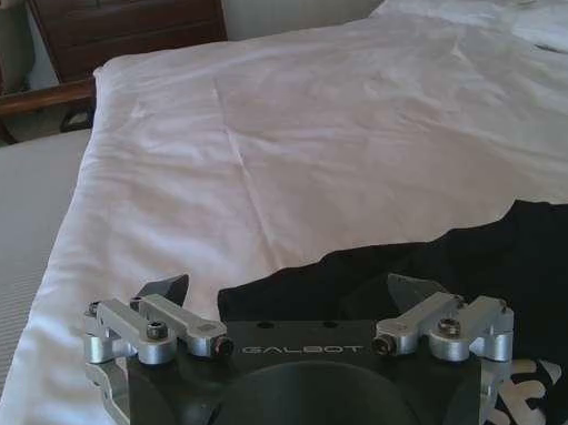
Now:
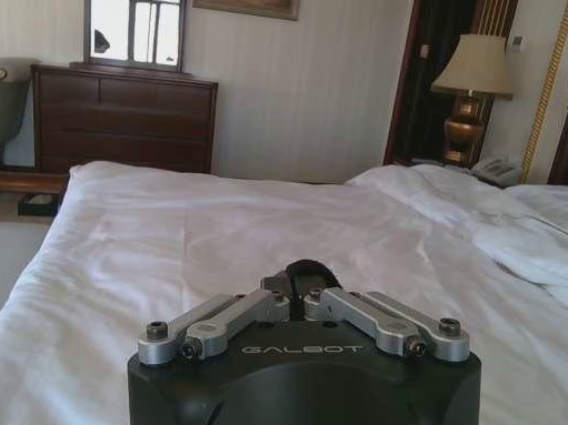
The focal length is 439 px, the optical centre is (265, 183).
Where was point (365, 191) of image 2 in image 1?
[389, 18]
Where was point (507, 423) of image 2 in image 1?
[559, 171]
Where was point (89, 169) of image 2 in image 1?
[110, 65]
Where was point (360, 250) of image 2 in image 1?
[393, 66]
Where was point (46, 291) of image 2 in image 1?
[107, 166]
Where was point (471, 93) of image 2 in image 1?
out of view
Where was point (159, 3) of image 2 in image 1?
out of view
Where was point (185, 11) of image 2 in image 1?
out of view
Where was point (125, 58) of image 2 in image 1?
out of view
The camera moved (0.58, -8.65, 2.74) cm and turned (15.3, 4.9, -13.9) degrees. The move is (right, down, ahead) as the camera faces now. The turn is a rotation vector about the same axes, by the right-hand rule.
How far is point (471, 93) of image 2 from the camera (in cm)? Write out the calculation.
Match in image 1: out of view, so can't triangulate
Depth: about 243.4 cm
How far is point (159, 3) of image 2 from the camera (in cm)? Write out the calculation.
Match in image 1: out of view, so can't triangulate
Depth: about 313.1 cm
